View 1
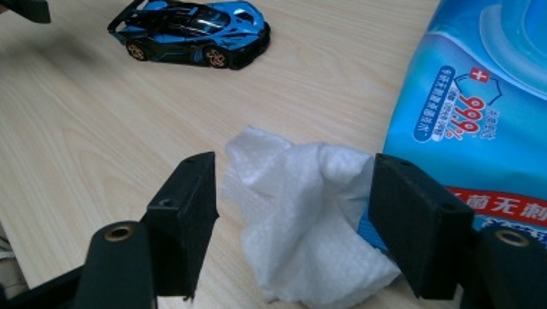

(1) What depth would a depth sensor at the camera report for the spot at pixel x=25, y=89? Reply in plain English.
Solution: Close to 307mm.
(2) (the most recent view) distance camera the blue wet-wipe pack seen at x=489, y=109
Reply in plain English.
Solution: It's 116mm away.
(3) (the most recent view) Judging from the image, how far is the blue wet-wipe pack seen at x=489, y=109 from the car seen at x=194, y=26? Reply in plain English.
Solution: Best guess: 231mm.
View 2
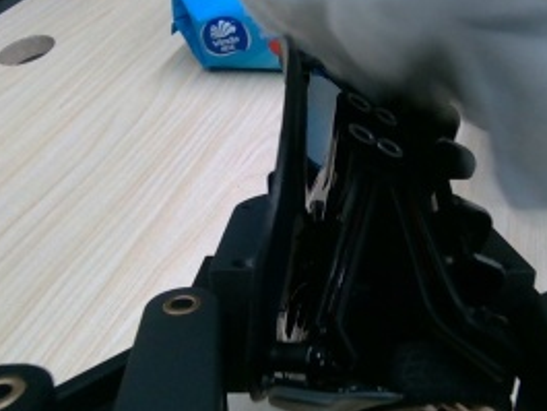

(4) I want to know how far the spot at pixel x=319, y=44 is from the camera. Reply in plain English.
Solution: Its depth is about 84mm.
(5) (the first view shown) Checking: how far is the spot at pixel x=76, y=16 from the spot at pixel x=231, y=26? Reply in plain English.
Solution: It comes to 268mm.
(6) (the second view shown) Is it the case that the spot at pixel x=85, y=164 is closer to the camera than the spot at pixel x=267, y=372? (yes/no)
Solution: no
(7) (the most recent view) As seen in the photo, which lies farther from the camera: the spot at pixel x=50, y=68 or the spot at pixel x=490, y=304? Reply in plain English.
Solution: Looks like the spot at pixel x=50, y=68.
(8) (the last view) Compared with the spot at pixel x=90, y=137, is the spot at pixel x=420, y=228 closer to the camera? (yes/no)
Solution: yes
